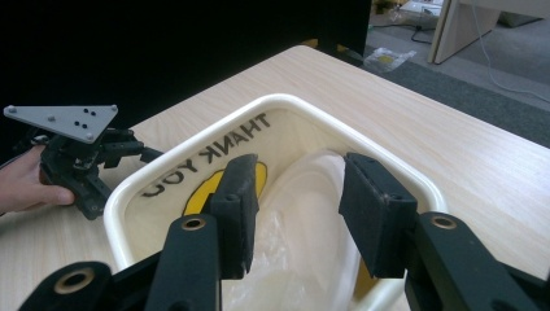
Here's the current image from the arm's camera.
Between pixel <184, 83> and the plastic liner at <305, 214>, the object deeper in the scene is pixel <184, 83>.
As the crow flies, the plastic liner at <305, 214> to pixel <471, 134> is 29 cm.
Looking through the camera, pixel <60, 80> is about 98 cm away.
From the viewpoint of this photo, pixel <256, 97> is 49 cm away.
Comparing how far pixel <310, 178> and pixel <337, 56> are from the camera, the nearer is pixel <310, 178>.
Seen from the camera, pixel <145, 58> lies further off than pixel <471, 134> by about 74 cm.
